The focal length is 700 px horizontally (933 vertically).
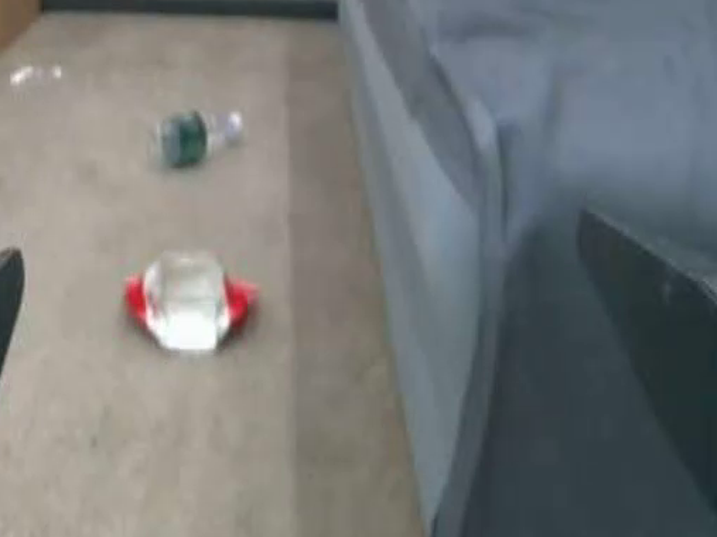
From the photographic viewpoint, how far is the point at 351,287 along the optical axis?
915 mm

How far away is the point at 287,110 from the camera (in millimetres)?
1359

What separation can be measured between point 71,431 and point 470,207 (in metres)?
0.44

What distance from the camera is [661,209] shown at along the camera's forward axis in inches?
15.69

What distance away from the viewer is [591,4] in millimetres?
661

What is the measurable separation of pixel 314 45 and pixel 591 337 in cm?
138.5

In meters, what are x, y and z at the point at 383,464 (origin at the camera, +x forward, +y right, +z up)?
(0.689, 0.020, -0.138)

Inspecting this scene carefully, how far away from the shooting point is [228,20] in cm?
182.3

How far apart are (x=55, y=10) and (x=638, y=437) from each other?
178.0cm

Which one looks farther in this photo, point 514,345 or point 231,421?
point 231,421

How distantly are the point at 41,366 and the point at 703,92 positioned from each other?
0.64 m

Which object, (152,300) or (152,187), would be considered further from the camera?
(152,187)

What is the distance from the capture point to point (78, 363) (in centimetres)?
73.9

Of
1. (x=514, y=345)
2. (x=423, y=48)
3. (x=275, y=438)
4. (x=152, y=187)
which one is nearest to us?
(x=514, y=345)

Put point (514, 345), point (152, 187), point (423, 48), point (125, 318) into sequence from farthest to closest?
1. point (152, 187)
2. point (125, 318)
3. point (423, 48)
4. point (514, 345)

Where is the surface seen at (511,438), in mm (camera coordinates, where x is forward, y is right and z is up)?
(418, 83, -70)

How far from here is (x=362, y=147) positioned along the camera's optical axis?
3.263 ft

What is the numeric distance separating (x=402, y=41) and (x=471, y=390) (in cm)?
32.4

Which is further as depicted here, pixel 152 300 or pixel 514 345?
pixel 152 300

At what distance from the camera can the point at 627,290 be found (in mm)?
122

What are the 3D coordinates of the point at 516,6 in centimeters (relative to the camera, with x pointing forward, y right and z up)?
(63.2, 13.8, 17.5)

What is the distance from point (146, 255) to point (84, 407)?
258mm

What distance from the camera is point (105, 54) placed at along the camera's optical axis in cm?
154.7
